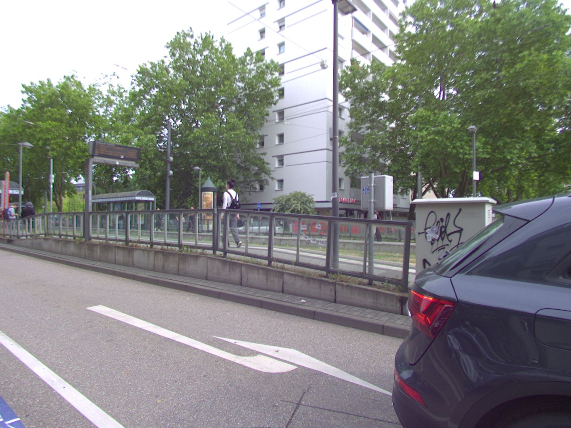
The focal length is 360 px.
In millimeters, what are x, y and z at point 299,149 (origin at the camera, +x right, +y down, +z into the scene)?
(1586, -7312, 41801)

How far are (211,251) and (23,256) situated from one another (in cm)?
999

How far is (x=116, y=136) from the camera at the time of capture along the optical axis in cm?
4170

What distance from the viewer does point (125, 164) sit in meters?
12.0

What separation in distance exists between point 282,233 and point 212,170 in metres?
20.6

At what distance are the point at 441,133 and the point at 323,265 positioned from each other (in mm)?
22275

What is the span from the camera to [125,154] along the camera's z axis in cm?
1207

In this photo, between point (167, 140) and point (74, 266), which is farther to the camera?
point (167, 140)

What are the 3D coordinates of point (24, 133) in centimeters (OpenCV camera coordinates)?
(-3066, -922, 4013)

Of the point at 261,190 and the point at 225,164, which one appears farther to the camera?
the point at 261,190

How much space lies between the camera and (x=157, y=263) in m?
8.28

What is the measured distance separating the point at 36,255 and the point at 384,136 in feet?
96.0

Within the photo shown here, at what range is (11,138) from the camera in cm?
4712

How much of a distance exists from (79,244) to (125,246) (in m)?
2.86

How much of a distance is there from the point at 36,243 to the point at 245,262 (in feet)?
38.1

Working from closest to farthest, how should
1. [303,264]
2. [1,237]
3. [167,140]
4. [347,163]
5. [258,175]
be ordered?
[303,264] < [1,237] < [347,163] < [258,175] < [167,140]

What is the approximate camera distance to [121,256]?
30.8 feet

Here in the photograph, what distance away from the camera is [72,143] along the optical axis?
134ft

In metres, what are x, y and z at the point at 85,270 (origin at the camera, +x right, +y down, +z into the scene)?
(-5.54, 1.51, 9.55)

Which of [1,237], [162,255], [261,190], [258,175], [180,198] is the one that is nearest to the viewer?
[162,255]

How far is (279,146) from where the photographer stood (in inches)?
1718

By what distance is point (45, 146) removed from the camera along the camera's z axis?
138 feet
